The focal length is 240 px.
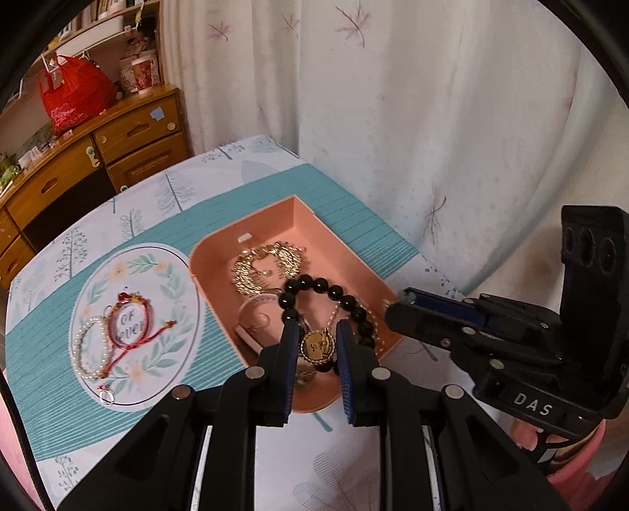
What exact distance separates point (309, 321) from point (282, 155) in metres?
0.301

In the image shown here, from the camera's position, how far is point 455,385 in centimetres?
6.5

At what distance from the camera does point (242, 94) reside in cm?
45.3

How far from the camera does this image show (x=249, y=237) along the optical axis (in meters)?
0.240

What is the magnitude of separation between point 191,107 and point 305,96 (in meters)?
0.522

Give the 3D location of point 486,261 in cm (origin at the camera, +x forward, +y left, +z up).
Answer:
(21.6, -19.0, 0.5)

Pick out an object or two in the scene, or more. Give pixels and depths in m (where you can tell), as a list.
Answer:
- round gold pendant (316, 346): 0.122 m
- pale bangle (256, 310)
- red bag (74, 94)
- black bead bracelet (334, 293)
- red cord bracelet (133, 326)
- pink tray (346, 251): 0.217 m

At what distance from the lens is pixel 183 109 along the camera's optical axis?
64.8cm

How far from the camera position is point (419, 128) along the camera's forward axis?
23.1 centimetres

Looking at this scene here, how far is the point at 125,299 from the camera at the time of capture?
20.8 cm

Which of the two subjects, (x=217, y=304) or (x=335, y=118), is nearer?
(x=217, y=304)

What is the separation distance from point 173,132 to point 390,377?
0.985m

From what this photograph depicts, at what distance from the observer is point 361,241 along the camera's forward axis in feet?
0.930

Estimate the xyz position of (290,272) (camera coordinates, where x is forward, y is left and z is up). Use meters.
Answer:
(0.227, 0.022, -0.006)

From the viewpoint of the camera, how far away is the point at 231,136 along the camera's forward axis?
56.6 cm

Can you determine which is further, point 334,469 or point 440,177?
point 440,177

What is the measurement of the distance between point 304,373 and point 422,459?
0.505 feet

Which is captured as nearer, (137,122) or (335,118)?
(335,118)
